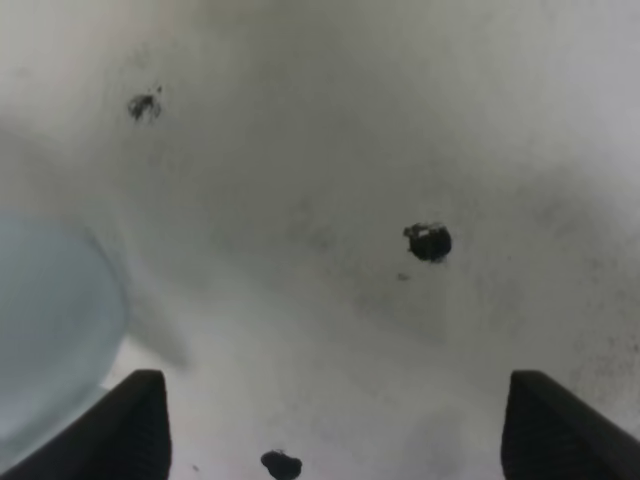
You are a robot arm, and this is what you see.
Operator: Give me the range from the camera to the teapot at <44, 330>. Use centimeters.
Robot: It's roughly 18.2 centimeters from the lens.
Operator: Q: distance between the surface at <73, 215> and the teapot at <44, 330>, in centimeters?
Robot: Looks like 3.5 centimeters.
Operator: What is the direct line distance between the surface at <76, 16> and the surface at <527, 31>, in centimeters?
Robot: It's about 11.7 centimeters.
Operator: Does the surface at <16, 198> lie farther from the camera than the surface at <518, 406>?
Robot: Yes
